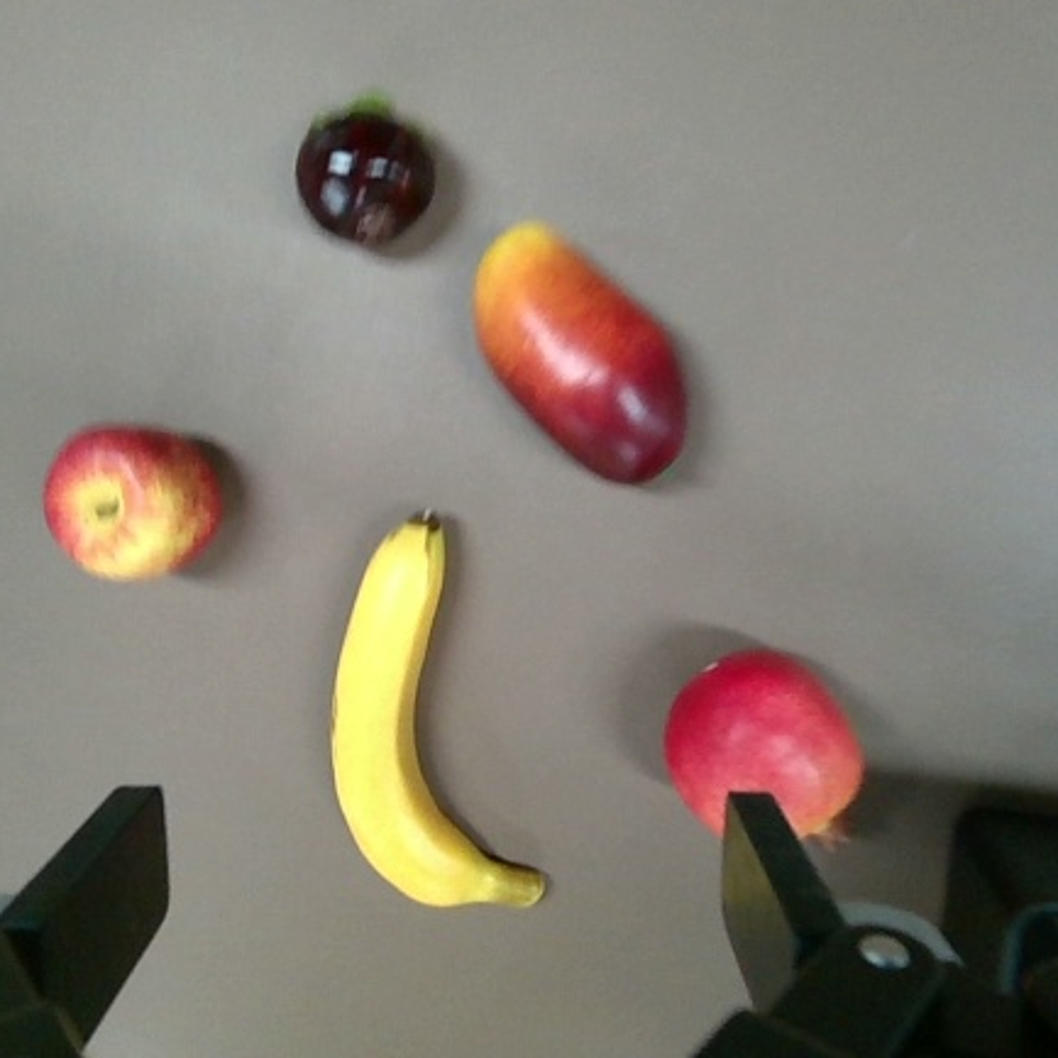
How far should the jaws open to grab the apple at (135, 507)? Tell me briefly.
=> Maybe 0.076 meters.
The apple at (135, 507) — depth? Answer in a sentence.
=> I'd say 0.416 meters.
What's the depth to the banana? Tell me briefly.
=> Around 0.437 meters.
